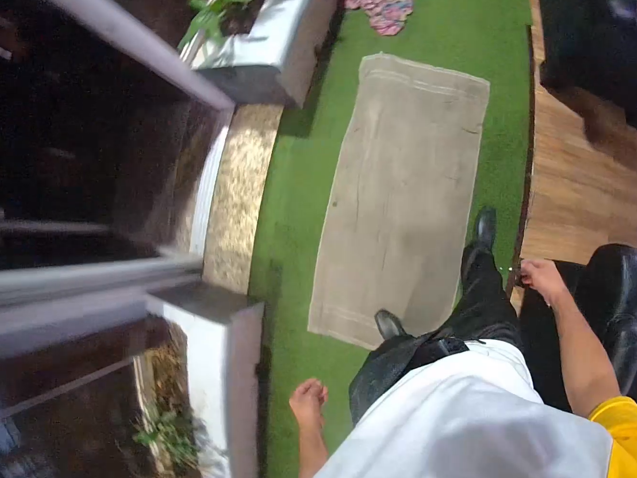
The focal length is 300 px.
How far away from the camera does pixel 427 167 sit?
1244 millimetres

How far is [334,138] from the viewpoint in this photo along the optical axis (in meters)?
1.34

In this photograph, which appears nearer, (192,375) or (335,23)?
(192,375)

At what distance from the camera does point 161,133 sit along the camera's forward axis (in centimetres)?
160.9

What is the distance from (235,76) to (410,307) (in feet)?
4.41

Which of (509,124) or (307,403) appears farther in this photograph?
(509,124)

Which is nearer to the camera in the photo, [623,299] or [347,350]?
[623,299]

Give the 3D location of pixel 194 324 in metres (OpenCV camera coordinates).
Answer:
(-0.475, 0.314, 1.016)

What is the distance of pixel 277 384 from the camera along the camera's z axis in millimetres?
1397

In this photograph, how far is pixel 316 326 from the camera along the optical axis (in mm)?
1355

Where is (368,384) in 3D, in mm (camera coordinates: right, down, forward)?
(82, 274, 502)

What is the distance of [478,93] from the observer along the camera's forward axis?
3.740 feet

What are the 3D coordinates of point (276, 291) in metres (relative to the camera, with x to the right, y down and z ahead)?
(-0.211, 0.251, 1.424)

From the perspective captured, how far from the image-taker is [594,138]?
3.195 ft

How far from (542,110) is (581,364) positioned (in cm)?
135.1

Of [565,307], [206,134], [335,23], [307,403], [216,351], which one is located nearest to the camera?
[565,307]

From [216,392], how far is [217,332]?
0.899ft

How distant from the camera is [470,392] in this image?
0.30 meters

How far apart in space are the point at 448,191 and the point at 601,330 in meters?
0.90

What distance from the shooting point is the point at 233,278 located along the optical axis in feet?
4.77

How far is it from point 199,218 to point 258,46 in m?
0.90

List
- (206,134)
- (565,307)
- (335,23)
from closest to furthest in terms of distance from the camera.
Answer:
(565,307) < (335,23) < (206,134)

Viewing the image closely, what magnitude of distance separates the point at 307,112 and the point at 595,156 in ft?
5.04
